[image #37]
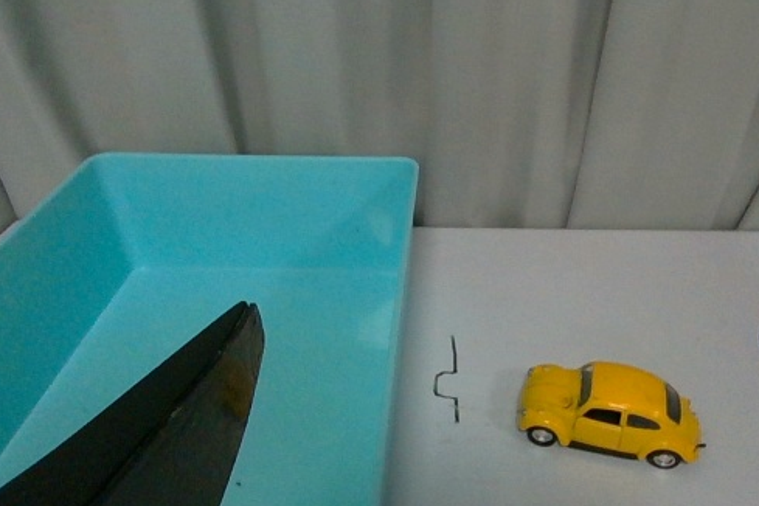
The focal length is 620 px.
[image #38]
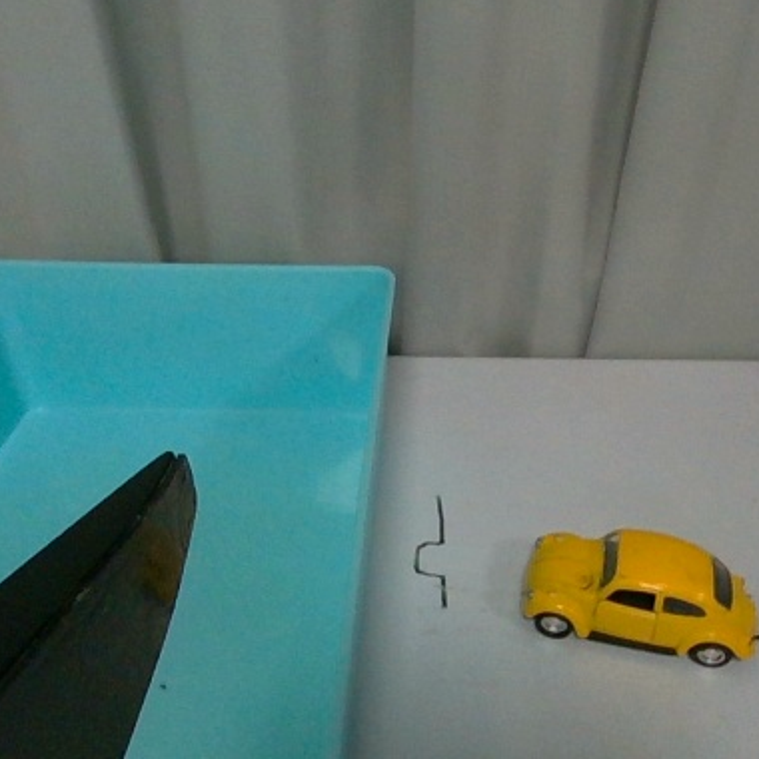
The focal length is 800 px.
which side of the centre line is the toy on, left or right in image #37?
Right
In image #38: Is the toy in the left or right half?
Right
